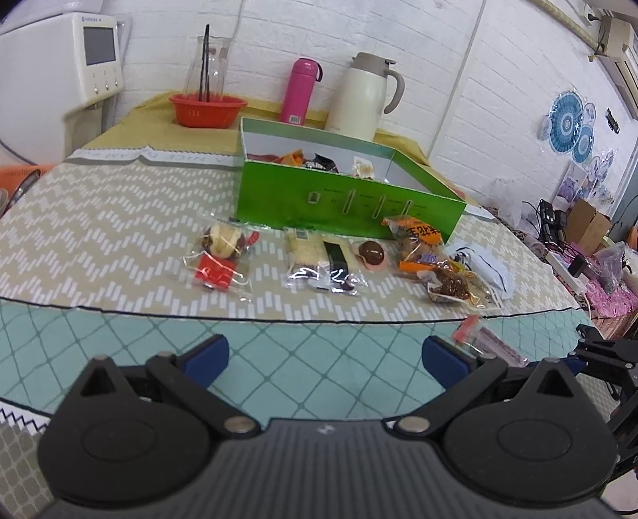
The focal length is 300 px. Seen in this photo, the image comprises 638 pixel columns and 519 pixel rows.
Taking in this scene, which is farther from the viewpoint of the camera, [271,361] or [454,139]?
[454,139]

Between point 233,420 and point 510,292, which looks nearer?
point 233,420

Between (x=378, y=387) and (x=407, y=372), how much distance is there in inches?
1.15

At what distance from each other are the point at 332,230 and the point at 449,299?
0.142 metres

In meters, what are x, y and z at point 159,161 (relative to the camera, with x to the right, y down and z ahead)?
(-0.245, -0.151, 0.361)

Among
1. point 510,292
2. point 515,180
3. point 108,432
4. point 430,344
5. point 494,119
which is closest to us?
point 108,432

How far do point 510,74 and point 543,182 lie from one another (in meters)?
0.577

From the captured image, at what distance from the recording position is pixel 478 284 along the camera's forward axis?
294mm

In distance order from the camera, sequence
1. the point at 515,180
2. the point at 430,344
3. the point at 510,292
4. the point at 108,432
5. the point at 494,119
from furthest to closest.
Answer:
the point at 515,180 > the point at 494,119 > the point at 510,292 > the point at 430,344 > the point at 108,432

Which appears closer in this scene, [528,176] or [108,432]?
[108,432]

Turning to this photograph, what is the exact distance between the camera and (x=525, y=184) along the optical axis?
106.7 centimetres

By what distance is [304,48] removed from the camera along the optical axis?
615 mm

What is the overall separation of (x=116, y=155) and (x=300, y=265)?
1.174 ft

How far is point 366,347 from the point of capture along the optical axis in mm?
208

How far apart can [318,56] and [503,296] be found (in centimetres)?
70.8

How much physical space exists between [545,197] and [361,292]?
141.3 cm

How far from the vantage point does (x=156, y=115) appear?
21.98 inches

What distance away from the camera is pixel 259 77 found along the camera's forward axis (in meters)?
0.638

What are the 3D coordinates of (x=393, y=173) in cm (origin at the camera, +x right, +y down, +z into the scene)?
(11.6, -16.3, 50.4)

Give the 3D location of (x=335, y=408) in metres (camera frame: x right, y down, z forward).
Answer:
(0.004, 0.084, 0.162)

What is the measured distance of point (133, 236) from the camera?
8.86 inches

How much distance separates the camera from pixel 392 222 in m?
0.319

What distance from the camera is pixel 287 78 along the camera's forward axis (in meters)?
0.657
